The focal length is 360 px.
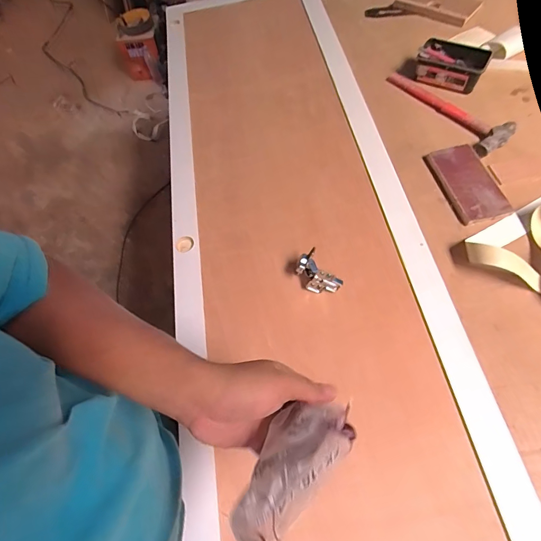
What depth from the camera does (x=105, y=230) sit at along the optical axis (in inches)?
69.13

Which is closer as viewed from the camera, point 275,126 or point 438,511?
point 438,511

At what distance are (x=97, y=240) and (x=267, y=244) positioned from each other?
1.367 meters

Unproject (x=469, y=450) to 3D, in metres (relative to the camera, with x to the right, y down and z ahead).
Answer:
(0.267, 0.242, 0.500)

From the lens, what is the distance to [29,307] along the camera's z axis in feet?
1.012

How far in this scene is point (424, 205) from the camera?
0.681 meters

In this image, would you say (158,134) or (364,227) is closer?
(364,227)

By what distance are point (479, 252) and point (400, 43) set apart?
628 mm

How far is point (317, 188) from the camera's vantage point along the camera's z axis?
699mm

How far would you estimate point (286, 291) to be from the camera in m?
0.614

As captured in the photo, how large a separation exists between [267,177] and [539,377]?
0.569 meters

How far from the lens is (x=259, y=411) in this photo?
0.296 m

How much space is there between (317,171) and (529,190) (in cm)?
39.7

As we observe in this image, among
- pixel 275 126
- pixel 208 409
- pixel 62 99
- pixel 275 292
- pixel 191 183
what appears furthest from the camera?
pixel 62 99

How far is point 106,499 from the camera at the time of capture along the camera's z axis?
25.7 cm

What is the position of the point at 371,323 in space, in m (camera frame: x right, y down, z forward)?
(0.159, 0.082, 0.573)

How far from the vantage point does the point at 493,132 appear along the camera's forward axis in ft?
2.375

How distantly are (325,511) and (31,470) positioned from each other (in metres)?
0.405

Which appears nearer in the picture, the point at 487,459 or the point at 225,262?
the point at 487,459

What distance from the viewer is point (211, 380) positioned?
0.968 feet

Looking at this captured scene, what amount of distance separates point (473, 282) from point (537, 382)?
167mm

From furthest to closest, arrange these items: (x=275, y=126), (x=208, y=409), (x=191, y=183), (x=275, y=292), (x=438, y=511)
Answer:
(x=275, y=126)
(x=191, y=183)
(x=275, y=292)
(x=438, y=511)
(x=208, y=409)

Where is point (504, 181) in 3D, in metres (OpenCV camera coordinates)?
(0.448, -0.171, 0.695)
